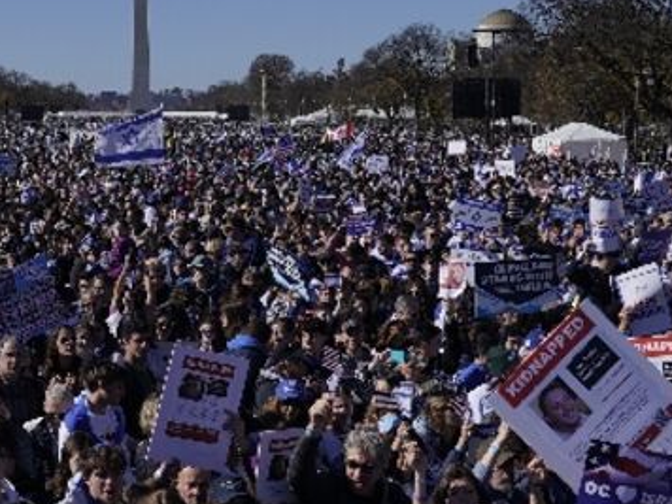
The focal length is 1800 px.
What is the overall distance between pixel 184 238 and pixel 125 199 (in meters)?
12.2

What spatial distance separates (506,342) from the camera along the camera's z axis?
14952 mm

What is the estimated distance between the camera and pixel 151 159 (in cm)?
2968

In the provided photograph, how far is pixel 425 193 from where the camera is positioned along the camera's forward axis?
38351 millimetres

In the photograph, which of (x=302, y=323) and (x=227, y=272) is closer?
(x=302, y=323)

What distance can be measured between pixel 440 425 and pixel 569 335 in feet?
9.84

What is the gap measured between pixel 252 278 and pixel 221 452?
10.7m

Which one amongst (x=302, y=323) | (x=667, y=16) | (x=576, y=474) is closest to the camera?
(x=576, y=474)

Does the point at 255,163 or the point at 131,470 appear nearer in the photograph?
the point at 131,470

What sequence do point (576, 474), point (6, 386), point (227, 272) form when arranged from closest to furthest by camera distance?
point (576, 474) → point (6, 386) → point (227, 272)

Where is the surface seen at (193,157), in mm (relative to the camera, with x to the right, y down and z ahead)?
(-5345, -3526, 67395)

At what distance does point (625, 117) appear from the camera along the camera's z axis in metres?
81.0

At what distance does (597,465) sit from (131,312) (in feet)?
25.4

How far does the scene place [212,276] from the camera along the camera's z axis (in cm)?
2028

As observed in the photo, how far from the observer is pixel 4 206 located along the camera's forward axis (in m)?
33.8

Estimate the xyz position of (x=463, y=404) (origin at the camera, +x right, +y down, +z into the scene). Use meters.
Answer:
(0.79, 0.96, 11.32)

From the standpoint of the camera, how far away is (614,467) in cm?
714

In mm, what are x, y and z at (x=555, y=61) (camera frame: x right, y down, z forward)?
(9179, -7979, 76835)

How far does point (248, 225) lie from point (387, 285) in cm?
939

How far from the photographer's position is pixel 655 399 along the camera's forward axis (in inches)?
291

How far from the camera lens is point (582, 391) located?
7439mm

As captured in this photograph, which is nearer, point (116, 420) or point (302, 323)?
point (116, 420)

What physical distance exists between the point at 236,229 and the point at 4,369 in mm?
14942
